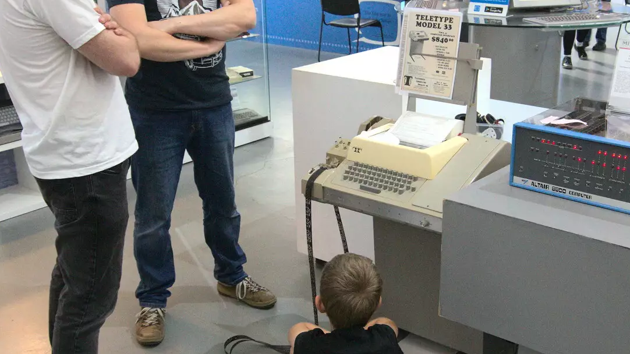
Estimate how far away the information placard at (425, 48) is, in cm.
240.4
